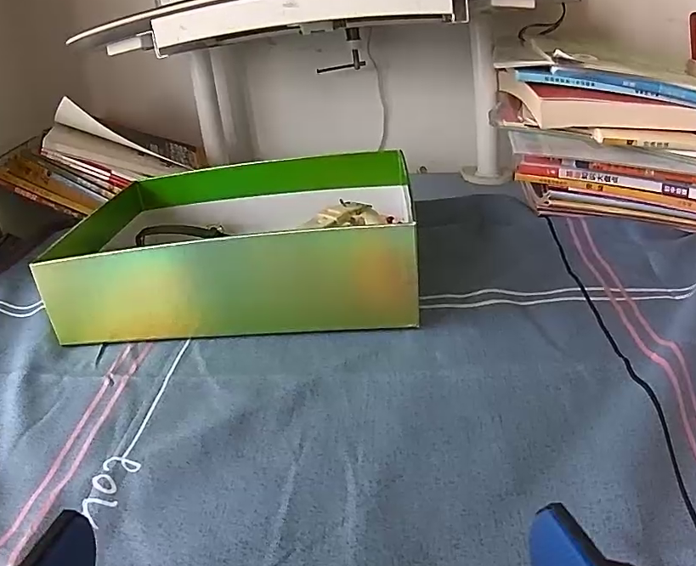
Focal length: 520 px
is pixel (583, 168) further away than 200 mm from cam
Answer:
Yep.
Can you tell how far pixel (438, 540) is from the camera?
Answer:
197 mm.
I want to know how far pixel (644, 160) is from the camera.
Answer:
435 mm.
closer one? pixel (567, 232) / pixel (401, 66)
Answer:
Pixel (567, 232).
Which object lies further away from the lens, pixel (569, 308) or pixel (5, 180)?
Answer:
Pixel (5, 180).
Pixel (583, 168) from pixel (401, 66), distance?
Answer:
298 mm.
